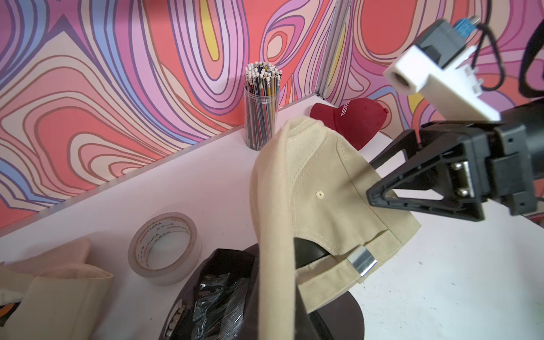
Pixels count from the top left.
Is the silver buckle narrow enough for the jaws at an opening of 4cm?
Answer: Yes.
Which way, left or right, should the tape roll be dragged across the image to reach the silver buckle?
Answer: Right.
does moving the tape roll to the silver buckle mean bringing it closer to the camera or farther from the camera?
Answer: Closer.
